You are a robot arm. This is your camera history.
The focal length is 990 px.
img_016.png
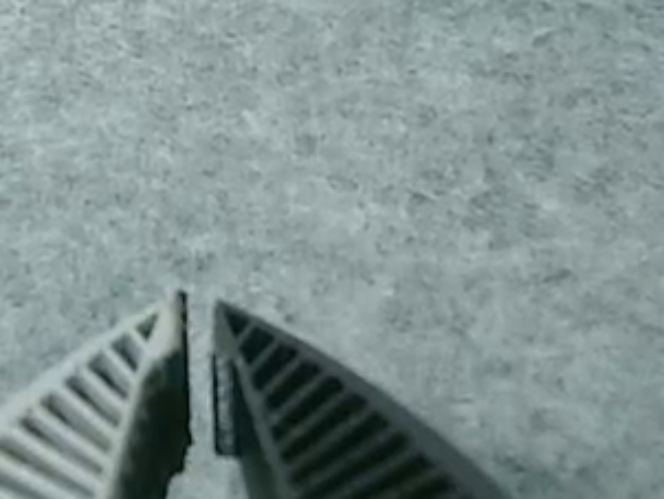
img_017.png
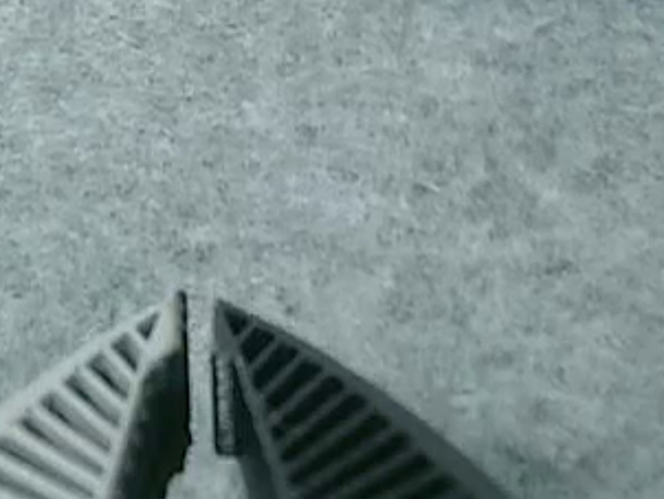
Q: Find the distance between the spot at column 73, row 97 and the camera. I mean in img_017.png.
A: Roughly 26.5 centimeters.
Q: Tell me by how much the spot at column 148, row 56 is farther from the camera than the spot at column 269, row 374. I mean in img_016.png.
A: Roughly 16.2 centimeters.
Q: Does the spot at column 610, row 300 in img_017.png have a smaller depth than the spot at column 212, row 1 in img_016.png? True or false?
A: True.
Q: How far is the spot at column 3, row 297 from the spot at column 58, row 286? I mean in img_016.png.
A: Roughly 1.3 centimeters.
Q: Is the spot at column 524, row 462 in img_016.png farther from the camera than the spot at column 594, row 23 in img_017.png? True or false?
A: False.
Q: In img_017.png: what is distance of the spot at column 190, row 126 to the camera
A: Roughly 26.6 centimeters.
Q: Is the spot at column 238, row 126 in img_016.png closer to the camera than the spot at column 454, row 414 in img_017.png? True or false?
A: False.
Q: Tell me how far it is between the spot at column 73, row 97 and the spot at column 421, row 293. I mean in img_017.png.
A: Roughly 10.7 centimeters.
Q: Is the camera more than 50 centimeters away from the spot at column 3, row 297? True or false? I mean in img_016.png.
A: False.
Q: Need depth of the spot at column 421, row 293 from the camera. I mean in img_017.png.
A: Roughly 24.7 centimeters.
